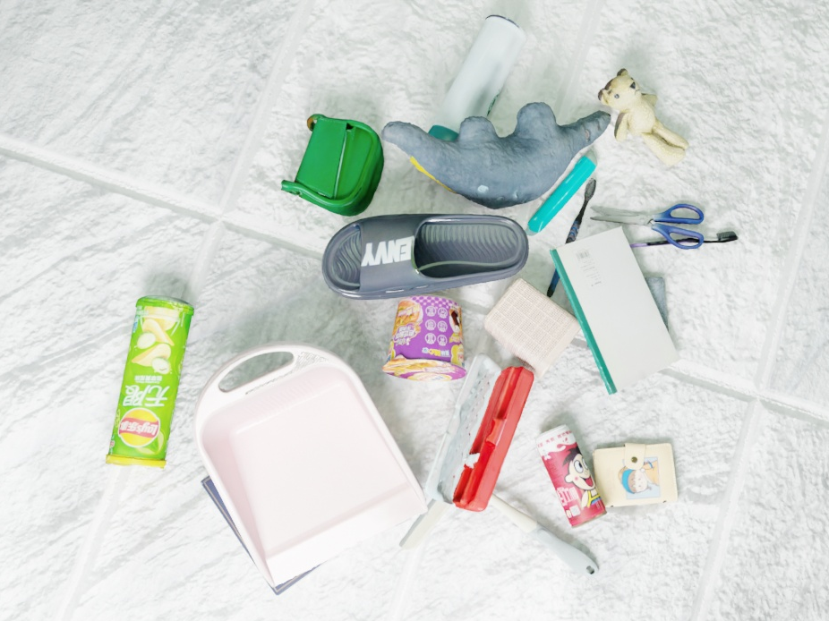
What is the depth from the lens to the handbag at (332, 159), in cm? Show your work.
Opposite edges: (358, 121), (321, 207)
Real size parallel to the image plane ≈ 13.0 cm
Size in pixels = √((358 - 321)² + (207 - 121)²) = 94 px
Focal length ≈ 820 px
Depth = focal length · real size / size in pixels = 820 · 13.0 / 94 = 113.4 cm
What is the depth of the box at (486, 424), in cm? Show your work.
Opposite edges: (511, 366), (459, 508)
Real size parallel to the image plane ≈ 20.0 cm
Size in pixels = √((511 - 459)² + (508 - 366)²) = 151 px
Depth = focal length · real size / size in pixels = 820 · 20.0 / 151 = 108.6 cm
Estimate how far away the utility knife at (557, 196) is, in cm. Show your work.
Opposite edges: (596, 154), (530, 234)
Real size parallel to the image plane ≈ 15.0 cm
Size in pixels = √((596 - 530)² + (234 - 154)²) = 104 px
Depth = focal length · real size / size in pixels = 820 · 15.0 / 104 = 118.3 cm
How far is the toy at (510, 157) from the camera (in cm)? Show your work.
Opposite edges: (388, 143), (609, 114)
Real size parallel to the image plane ≈ 30.7 cm
Size in pixels = √((609 - 388)² + (143 - 114)²) = 223 px
Depth = focal length · real size / size in pixels = 820 · 30.7 / 223 = 112.9 cm
